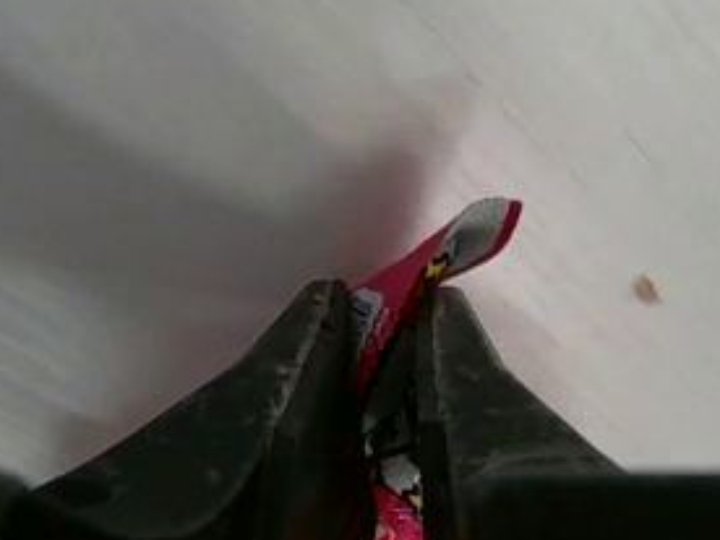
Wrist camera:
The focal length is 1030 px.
depth to the spot at pixel column 603, row 66 (meters): 0.143
the spot at pixel column 635, row 298 vs the spot at pixel column 577, row 56 nearer camera: spot at pixel column 577, row 56
d(the spot at pixel column 517, row 426, the spot at pixel column 225, row 191) (meters): 0.064
Euclidean the spot at pixel column 603, row 66–the spot at pixel column 577, row 56 (meters): 0.005
